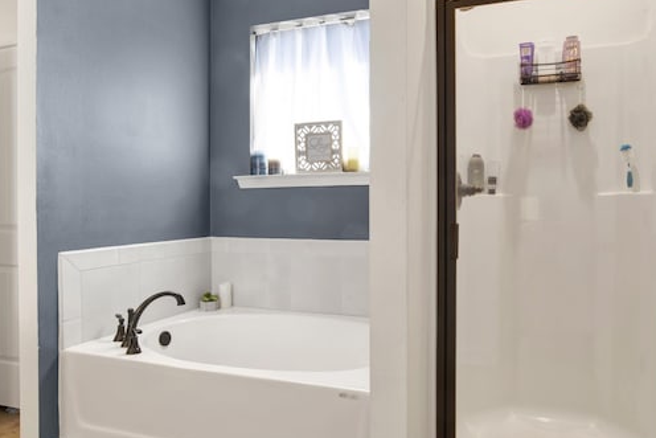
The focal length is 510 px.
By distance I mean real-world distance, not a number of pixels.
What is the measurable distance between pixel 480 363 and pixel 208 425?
3.79 ft

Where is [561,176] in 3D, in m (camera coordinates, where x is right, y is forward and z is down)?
(1.10, 2.34, -0.20)

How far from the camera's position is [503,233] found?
7.58ft

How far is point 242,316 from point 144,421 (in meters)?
0.94

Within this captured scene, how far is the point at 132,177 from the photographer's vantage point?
281 centimetres

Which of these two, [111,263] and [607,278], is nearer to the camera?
[607,278]

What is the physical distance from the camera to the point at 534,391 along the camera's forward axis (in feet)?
7.68

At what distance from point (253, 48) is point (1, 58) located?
1450 millimetres

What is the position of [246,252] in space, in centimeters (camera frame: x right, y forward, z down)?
(-52, 330, 21)

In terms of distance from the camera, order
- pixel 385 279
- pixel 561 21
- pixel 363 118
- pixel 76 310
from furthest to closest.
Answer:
pixel 363 118 > pixel 76 310 > pixel 561 21 > pixel 385 279

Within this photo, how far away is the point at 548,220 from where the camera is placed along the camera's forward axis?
234 centimetres

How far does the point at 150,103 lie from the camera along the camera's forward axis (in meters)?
2.92

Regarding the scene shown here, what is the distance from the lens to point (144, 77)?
9.46 ft

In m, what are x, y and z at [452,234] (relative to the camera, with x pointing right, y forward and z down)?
(0.48, 1.93, 0.06)

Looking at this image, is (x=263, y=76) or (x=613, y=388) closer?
(x=613, y=388)

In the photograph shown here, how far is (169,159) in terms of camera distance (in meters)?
3.08

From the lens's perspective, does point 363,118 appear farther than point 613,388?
Yes

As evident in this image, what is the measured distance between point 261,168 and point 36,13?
55.2 inches

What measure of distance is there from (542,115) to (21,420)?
8.99ft

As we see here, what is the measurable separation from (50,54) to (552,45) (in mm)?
2270

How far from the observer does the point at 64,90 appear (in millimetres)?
2392

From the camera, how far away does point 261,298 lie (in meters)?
3.25

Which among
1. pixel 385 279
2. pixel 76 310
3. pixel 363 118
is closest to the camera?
pixel 385 279
